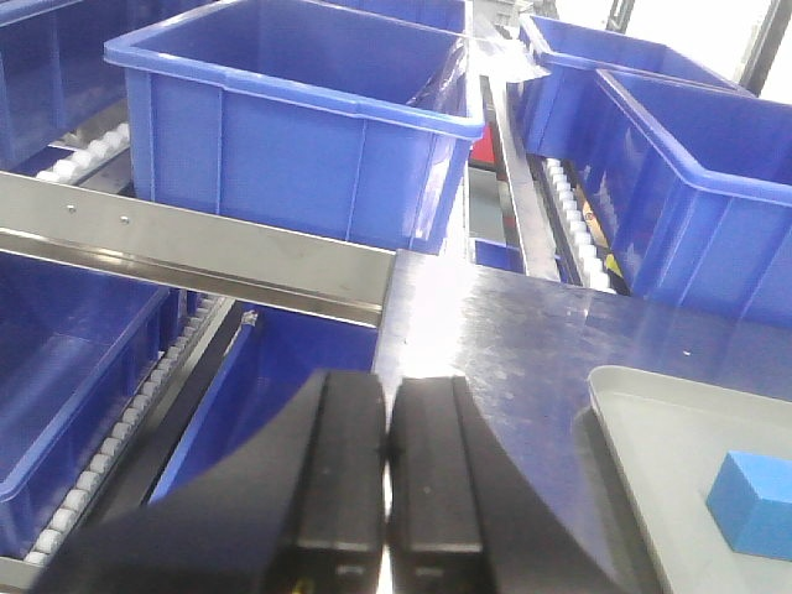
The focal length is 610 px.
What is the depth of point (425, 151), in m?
0.559
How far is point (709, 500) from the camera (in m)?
0.331
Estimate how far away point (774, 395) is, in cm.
47.2
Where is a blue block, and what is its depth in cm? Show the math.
Location: (754, 501)
Endpoints: (748, 453), (748, 553)
Size in the image = 553 - 453 = 100 px
Actual size ≈ 4.8 cm
Distance from the camera = focal length · actual size / size in the image = 610 · 4.8 / 100 = 29.3 cm
